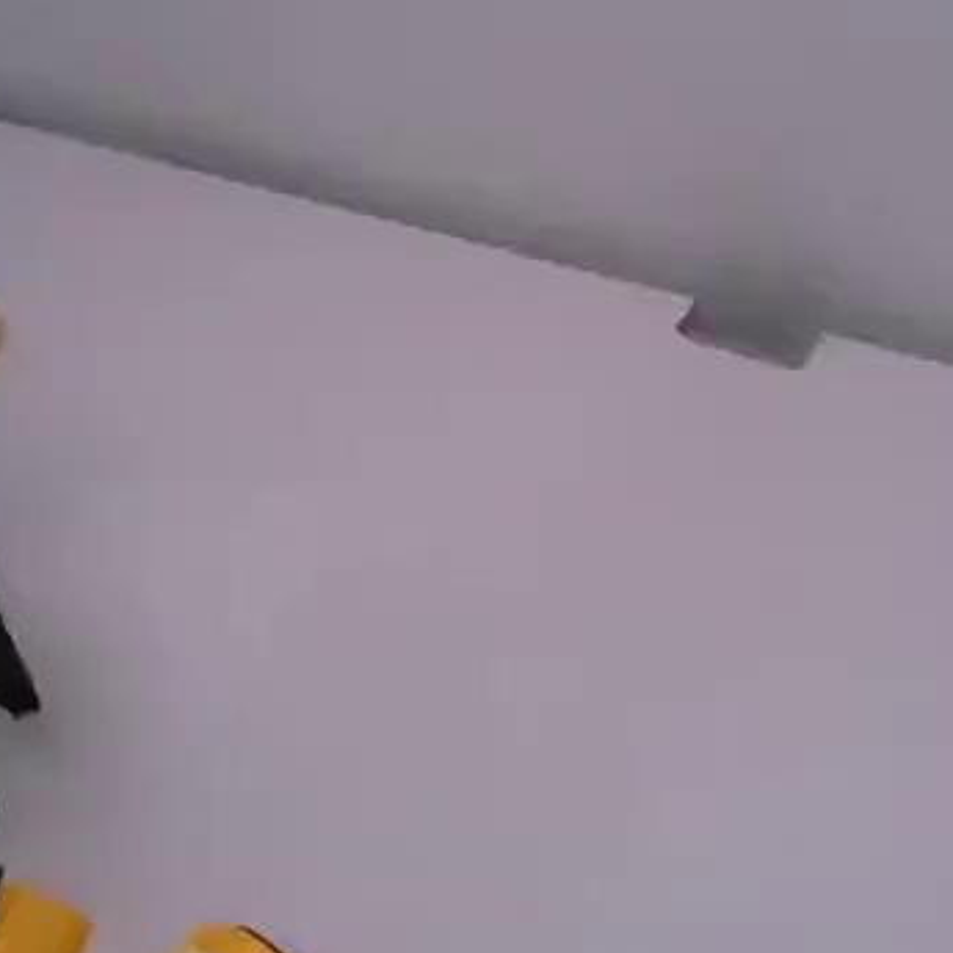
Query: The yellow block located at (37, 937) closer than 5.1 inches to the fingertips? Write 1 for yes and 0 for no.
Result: 0
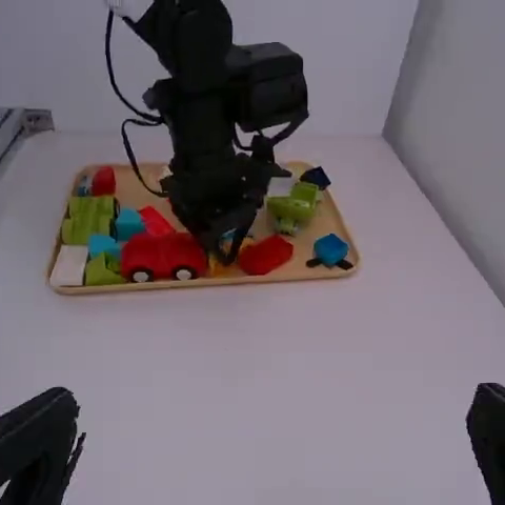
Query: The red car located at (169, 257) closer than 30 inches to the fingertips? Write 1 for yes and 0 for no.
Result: 1
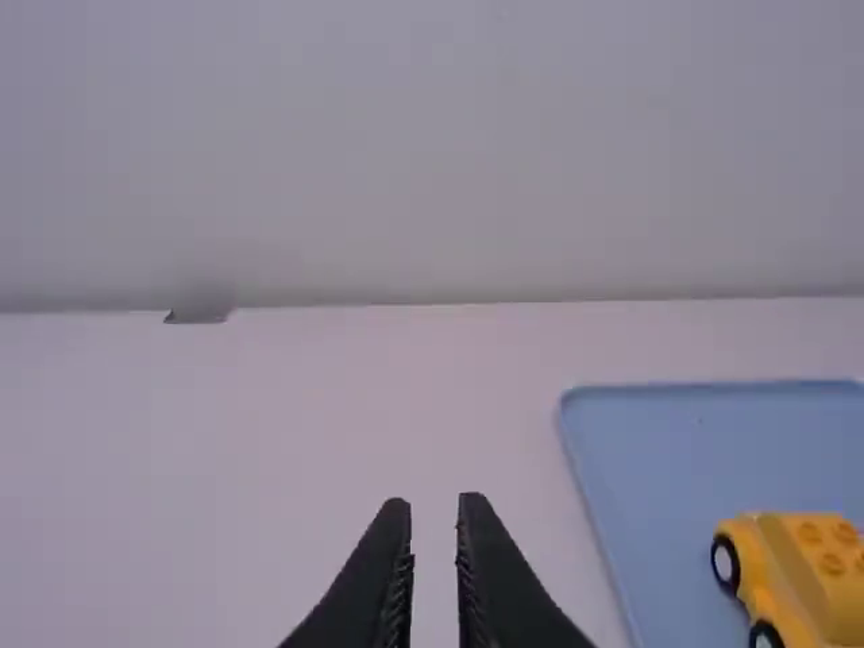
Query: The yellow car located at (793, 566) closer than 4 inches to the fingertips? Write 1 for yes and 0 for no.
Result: 0
